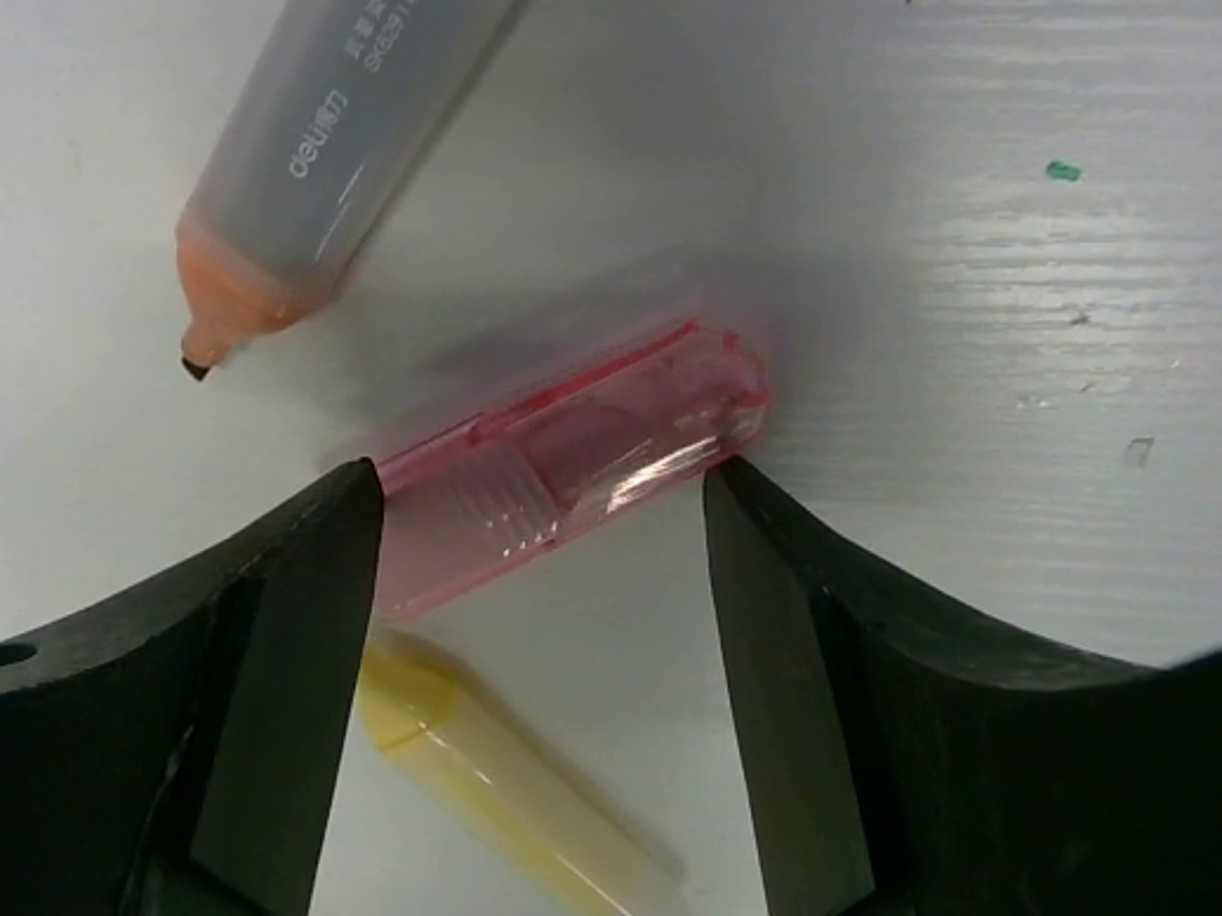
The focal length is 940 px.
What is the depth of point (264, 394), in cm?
16.3
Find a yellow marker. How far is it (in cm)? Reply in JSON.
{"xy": [502, 778], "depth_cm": 18.9}
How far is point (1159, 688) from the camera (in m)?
0.039
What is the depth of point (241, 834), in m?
0.088
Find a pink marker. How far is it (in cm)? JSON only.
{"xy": [570, 465], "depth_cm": 15.0}
